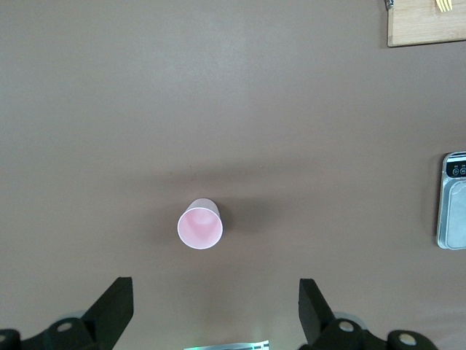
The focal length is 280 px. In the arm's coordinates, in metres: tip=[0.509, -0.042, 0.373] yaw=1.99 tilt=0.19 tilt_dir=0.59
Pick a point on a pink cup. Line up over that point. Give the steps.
Pink cup: pixel (200, 223)
Where the gripper would land: (222, 156)
Error right in the picture ≈ -0.047 m
Error up in the picture ≈ -0.128 m
Picture right, in the arm's axes = (cos(yaw), sin(yaw)) = (cos(1.99), sin(1.99)) = (-0.407, 0.913)
Picture up, in the arm's axes = (-sin(yaw), cos(yaw)) = (-0.913, -0.407)
Move = error right * picture right + error up * picture up = -0.047 * (-0.407, 0.913) + (-0.128) * (-0.913, -0.407) = (0.136, 0.009) m
New position = tip + move = (0.509, -0.042) + (0.136, 0.009) = (0.645, -0.033) m
Distance to move = sqrt(0.136^2 + 0.009^2) = 0.136 m
Lined up to begin with (within 0.02 m)? 0.136 >= 0.02, so no
